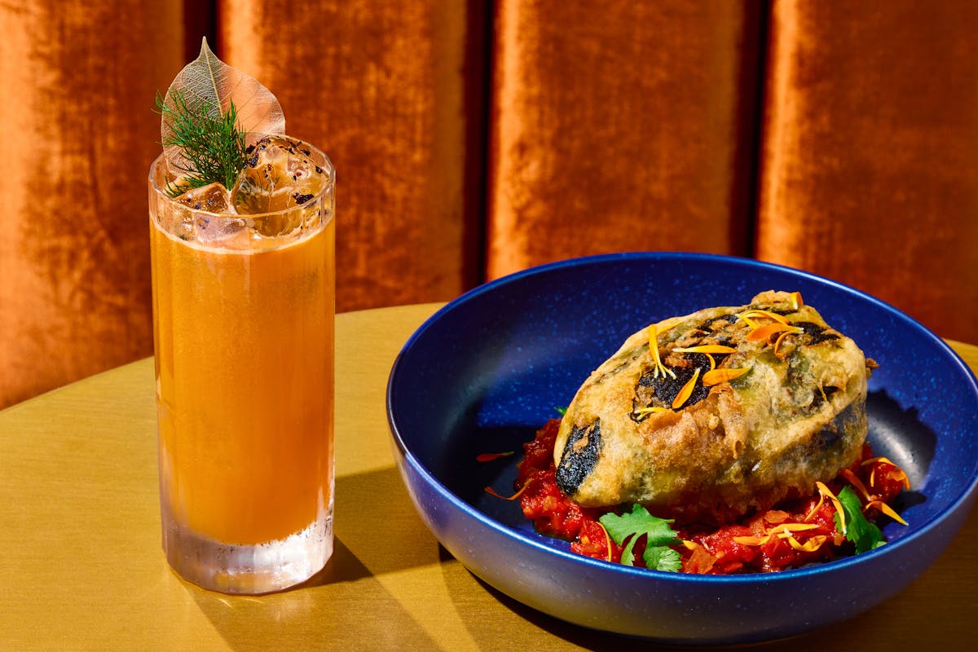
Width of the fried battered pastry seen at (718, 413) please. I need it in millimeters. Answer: 77 mm or so.
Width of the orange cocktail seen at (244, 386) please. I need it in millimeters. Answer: 63 mm or so.
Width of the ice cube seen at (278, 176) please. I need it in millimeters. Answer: 32 mm or so.
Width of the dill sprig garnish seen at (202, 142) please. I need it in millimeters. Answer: 33 mm or so.
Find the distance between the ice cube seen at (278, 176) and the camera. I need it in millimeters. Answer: Close to 684 mm.
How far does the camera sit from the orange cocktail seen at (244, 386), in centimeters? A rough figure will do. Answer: Depth: 68 cm.
